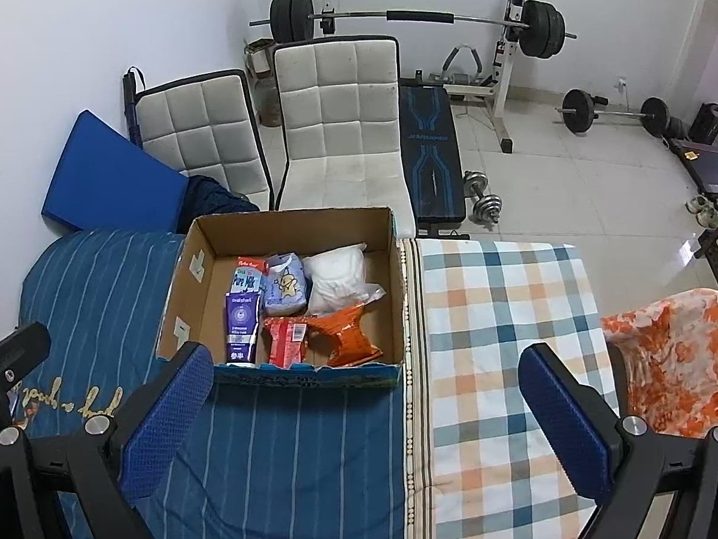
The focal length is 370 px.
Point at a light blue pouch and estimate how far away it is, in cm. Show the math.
Position in the image: (285, 288)
Edge pixels: (264, 285), (308, 285)
Span in the image = 308 - 264 = 44 px
Real span ≈ 7.2 cm
Depth = focal length * real span / span in the image = 370 * 7.2 / 44 = 60.5 cm
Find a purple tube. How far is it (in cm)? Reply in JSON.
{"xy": [242, 327], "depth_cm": 52.8}
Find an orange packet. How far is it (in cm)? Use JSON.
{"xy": [347, 339], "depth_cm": 50.2}
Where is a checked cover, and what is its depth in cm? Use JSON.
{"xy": [493, 312], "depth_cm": 57.0}
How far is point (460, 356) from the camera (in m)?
0.530
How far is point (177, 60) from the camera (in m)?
1.152
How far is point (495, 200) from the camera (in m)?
1.535
